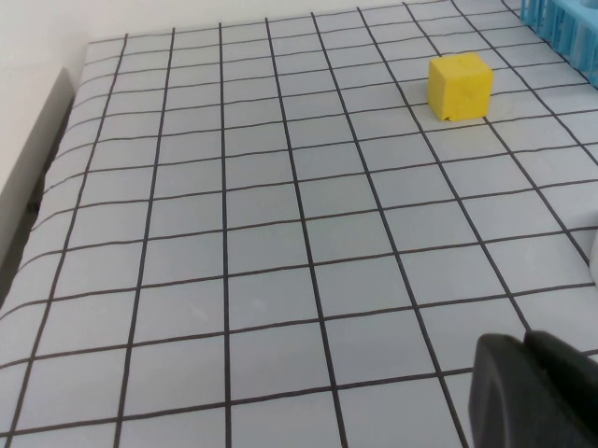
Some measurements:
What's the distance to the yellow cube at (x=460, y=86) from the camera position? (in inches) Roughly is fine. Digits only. 17
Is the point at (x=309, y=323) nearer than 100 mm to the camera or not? No
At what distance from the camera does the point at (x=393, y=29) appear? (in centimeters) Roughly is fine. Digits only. 61
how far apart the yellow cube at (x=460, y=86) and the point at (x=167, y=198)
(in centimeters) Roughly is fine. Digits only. 23
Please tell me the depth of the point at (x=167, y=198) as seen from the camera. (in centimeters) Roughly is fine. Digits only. 40
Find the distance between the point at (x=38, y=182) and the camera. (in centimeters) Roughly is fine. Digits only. 53
